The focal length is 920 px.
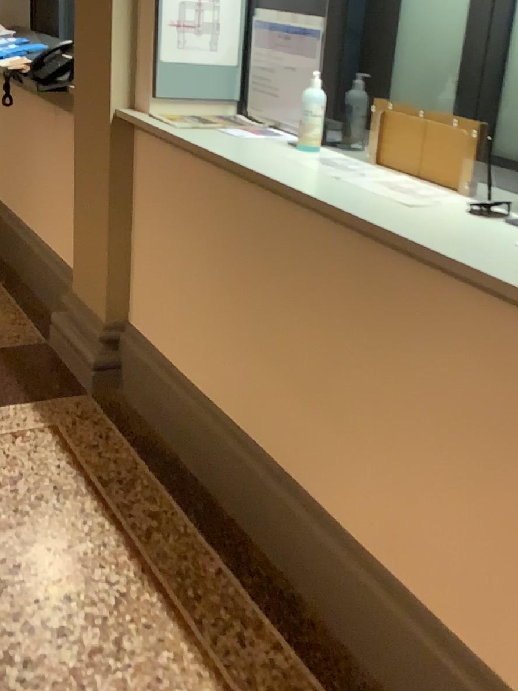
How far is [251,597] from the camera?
2297mm

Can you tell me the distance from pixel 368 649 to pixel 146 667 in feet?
1.59

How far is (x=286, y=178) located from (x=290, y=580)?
0.99 meters

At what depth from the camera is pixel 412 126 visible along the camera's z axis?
7.45ft

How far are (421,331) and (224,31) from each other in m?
1.55

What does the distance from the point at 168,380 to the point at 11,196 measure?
2178mm

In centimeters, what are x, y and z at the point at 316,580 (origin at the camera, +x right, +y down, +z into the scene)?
(14, 56, 223)

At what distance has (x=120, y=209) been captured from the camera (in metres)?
3.18

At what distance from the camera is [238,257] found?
2518 mm

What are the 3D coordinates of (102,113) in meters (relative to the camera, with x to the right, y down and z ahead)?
(-0.53, -0.78, 3.09)

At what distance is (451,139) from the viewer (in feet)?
7.26

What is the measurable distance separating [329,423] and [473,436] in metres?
0.51

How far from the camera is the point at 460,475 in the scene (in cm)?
179

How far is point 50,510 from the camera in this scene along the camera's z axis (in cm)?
261

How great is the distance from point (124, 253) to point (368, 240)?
4.82ft

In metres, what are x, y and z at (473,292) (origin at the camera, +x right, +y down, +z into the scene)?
(0.39, -0.10, 1.67)

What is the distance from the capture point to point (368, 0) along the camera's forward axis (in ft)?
8.64

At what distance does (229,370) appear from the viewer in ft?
8.73
